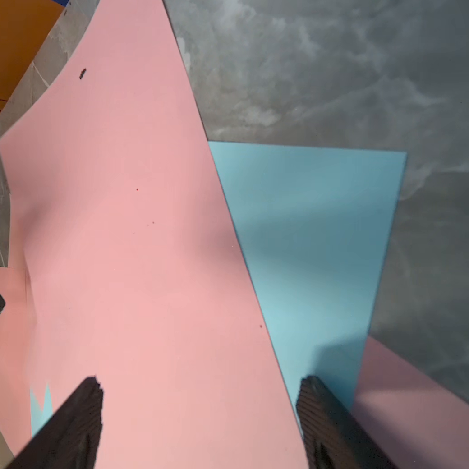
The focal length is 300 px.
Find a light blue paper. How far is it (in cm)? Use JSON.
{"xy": [310, 199], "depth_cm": 9.8}
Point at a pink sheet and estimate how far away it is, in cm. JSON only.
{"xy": [148, 312], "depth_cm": 16.3}
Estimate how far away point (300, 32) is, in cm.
10.0
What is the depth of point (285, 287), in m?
0.105
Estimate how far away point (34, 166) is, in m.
0.295
